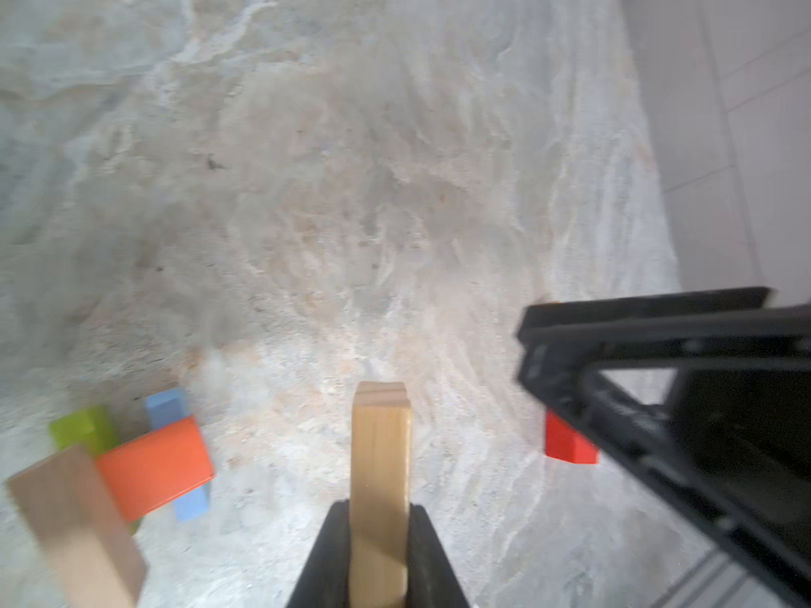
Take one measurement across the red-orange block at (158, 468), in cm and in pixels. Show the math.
True size: about 3.0 cm
Edges: (142, 436), (174, 499)
Size in pixels = sqrt((174 - 142)^2 + (499 - 436)^2) = 71 px
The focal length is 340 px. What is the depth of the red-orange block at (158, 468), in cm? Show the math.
Distance from the camera = focal length * true size / size in pixels = 340 * 3.0 / 71 = 14.4 cm
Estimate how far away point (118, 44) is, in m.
0.202
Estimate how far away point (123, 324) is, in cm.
19.0
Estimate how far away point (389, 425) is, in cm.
8.1
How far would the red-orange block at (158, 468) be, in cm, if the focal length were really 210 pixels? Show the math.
Distance from the camera = focal length * true size / size in pixels = 210 * 3.0 / 71 = 8.9 cm
